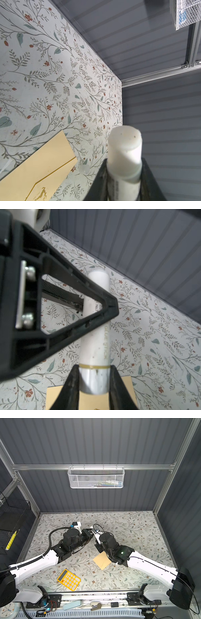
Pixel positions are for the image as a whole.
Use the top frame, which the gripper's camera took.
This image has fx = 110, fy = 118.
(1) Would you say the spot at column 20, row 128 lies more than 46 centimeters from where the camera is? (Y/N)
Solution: N.
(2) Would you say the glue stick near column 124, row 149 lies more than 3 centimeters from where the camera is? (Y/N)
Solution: Y.
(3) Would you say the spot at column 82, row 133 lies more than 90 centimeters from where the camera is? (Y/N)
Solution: N.
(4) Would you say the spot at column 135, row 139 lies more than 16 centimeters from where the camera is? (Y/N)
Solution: N.
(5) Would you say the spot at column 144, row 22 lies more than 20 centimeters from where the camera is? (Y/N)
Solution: Y.
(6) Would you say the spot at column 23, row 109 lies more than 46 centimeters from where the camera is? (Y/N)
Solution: N.
